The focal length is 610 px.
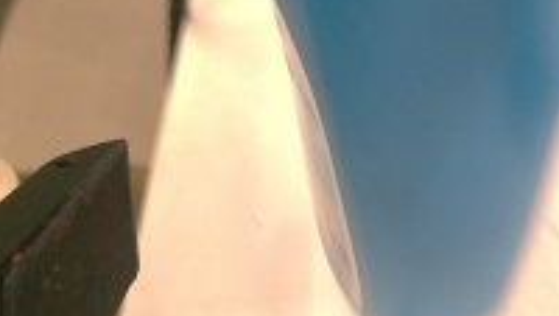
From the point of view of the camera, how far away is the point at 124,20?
1.328m

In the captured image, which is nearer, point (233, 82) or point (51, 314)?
point (51, 314)

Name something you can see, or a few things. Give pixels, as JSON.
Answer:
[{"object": "bottle", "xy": [415, 82]}]

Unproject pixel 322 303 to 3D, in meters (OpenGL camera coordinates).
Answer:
(0.018, -0.059, -0.248)

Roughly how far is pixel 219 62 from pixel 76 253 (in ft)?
0.862

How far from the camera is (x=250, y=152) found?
29.7 centimetres

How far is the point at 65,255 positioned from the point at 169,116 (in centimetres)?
24.4

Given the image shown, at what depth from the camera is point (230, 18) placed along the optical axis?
0.357m

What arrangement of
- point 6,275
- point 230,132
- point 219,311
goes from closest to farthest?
point 6,275, point 219,311, point 230,132

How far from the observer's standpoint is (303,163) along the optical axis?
0.289 metres

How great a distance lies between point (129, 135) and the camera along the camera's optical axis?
1.146 metres

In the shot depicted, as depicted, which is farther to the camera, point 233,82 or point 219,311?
point 233,82

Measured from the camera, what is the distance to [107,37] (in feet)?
4.293

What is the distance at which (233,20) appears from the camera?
35.5cm

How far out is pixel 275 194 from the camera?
0.281m

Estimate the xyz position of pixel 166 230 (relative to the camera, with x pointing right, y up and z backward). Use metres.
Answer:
(-0.050, -0.032, -0.279)

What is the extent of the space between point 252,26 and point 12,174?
195 millimetres
